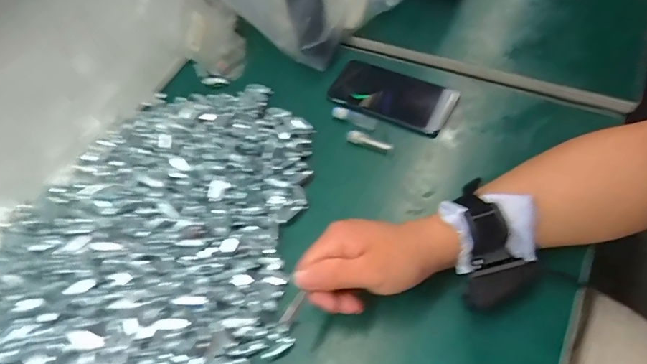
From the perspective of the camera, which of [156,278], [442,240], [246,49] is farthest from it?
[246,49]

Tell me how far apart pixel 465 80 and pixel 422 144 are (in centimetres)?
11.7

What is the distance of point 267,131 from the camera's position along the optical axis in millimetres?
491

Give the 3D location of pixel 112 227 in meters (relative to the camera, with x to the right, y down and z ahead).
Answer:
(-0.205, 0.044, 0.409)

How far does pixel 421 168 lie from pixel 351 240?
0.516 ft

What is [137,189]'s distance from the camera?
1.397 feet

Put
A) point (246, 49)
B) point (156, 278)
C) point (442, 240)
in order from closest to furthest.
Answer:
point (442, 240) < point (156, 278) < point (246, 49)

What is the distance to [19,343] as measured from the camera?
37.4 cm

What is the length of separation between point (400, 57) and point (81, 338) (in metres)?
0.48

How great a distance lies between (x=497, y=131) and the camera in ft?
1.48

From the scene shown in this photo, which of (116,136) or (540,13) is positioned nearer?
(116,136)

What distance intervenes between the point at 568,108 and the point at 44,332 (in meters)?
0.59

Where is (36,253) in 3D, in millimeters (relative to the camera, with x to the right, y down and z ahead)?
(-273, 68, 404)

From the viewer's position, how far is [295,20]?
515 millimetres

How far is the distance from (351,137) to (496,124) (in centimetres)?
17.0

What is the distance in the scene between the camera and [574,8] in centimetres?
61.9

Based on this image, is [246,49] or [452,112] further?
[246,49]

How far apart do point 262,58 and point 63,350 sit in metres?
0.40

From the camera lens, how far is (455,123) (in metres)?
0.47

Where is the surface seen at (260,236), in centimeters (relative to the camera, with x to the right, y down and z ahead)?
(-6.4, 5.6, 42.3)

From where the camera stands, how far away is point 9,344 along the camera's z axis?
1.227 feet

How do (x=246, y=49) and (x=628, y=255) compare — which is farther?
(x=246, y=49)

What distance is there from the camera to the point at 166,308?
0.39m
